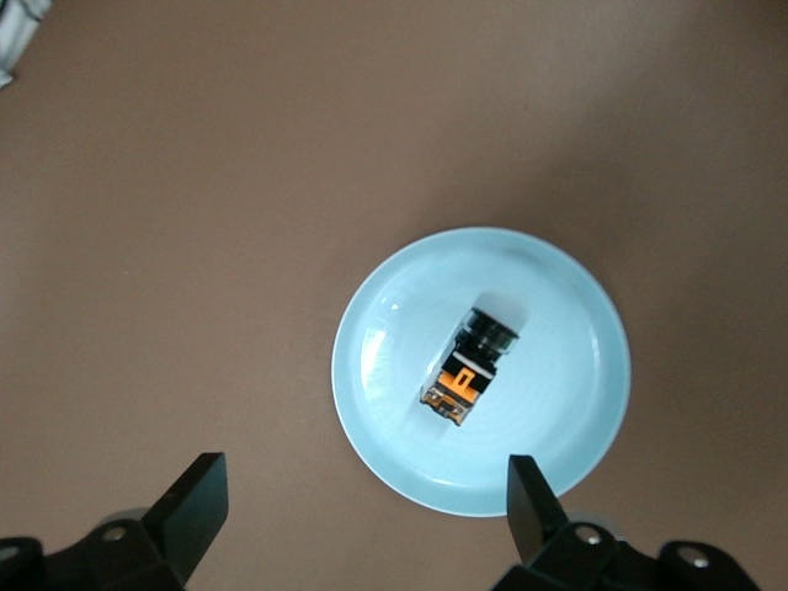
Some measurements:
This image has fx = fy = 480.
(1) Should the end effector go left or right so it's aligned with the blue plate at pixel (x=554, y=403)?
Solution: right
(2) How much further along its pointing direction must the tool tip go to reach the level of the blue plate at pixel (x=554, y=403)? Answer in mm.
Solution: 142 mm
